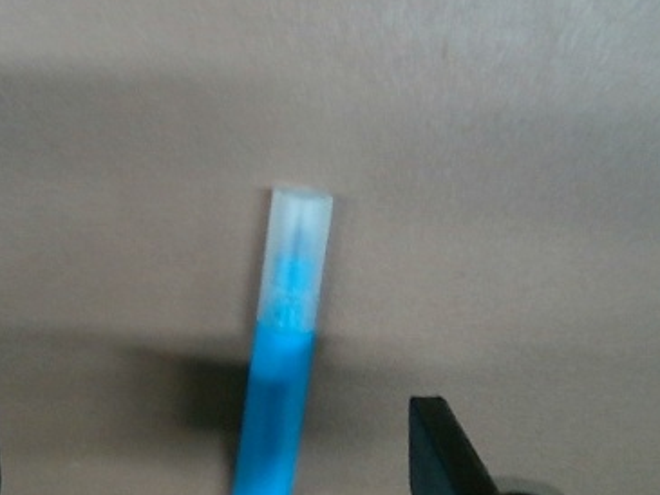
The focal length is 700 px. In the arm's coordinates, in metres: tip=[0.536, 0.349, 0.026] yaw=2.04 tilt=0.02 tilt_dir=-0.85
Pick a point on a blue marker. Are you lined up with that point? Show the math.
Blue marker: pixel (279, 418)
Spot straight below the gripper: (210, 366)
Offset right in the picture ~ 0.017 m
Offset up in the picture ~ -0.010 m
Picture right, in the arm's axes = (cos(yaw), sin(yaw)) = (cos(2.04), sin(2.04)) = (-0.452, 0.892)
Picture up, in the arm's axes = (-sin(yaw), cos(yaw)) = (-0.892, -0.452)
Move = offset right * picture right + offset up * picture up = 0.017 * (-0.452, 0.892) + (-0.010) * (-0.892, -0.452) = (0.001, 0.020) m
Goal = tip + move = (0.536, 0.349) + (0.001, 0.020) = (0.537, 0.369) m
Distance to move = sqrt(0.001**2 + 0.020**2) = 0.02002 m
Lined up (within 0.02 m)? 0.02002 >= 0.02, so no
